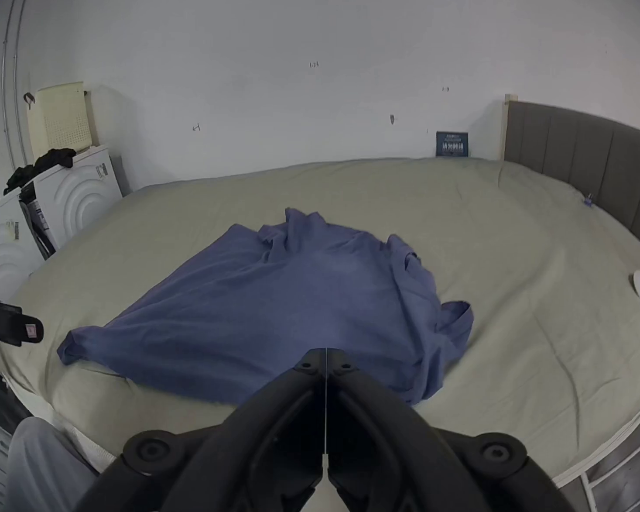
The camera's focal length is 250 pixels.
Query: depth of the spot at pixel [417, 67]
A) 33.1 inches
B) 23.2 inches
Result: A
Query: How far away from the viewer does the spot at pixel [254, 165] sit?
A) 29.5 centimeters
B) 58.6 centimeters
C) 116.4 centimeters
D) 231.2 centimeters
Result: C
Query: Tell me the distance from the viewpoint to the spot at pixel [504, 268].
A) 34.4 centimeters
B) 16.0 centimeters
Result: A
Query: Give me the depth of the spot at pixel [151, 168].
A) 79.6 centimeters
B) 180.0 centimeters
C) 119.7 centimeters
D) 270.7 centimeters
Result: C
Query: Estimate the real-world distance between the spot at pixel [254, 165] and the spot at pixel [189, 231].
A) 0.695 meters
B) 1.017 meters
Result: A
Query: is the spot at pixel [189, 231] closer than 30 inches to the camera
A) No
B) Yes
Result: B
